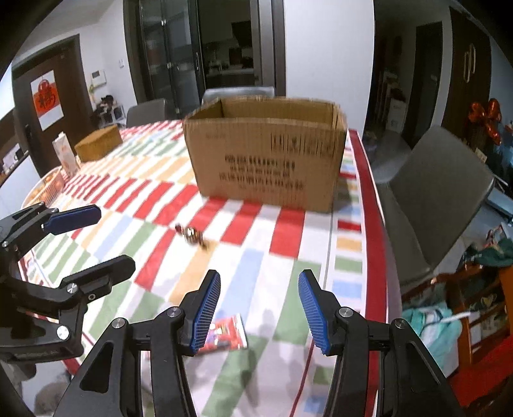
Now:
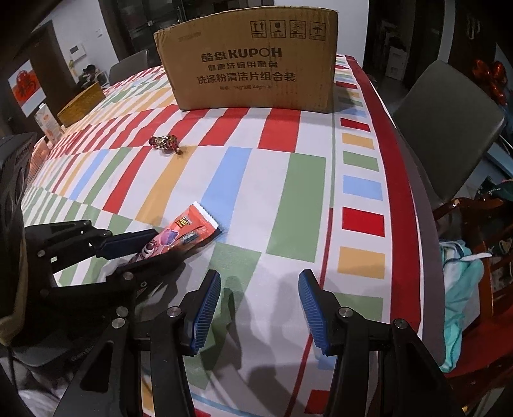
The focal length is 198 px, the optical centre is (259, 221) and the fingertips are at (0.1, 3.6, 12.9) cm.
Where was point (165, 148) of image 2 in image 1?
[190, 239]
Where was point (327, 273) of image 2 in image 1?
[315, 354]
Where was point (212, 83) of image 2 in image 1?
[232, 181]
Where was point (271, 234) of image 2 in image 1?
[276, 326]
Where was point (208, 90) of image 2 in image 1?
[228, 184]
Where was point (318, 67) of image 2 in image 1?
[324, 180]
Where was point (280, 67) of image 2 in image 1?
[292, 177]
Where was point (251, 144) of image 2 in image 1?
[263, 248]
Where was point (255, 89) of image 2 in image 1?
[269, 192]
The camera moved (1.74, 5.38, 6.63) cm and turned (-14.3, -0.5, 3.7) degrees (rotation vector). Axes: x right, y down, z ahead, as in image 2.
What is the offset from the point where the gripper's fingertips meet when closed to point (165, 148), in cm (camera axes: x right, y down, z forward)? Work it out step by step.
Same point in image 1: (190, 239)
Lens distortion: too large to triangulate
Depth ≈ 21.1 cm
Right of the camera ≈ -11.4 cm
Down from the camera ≈ -8.8 cm
Offset = (right, down, depth) − fingertips = (-11.4, -8.8, 21.1) − (0.1, 3.6, 12.9) = (-11.5, -12.4, 8.2) cm
Between the fingers? no
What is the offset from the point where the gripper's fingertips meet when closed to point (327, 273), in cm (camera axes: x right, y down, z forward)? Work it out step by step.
Same point in image 1: (315, 354)
Lens distortion: too large to triangulate
Depth ≈ 13.6 cm
Right of the camera ≈ 5.0 cm
Down from the camera ≈ 3.9 cm
Offset = (right, down, depth) − fingertips = (5.0, 3.9, 13.6) − (0.1, 3.6, 12.9) = (4.9, 0.3, 0.7) cm
Between the fingers? maybe
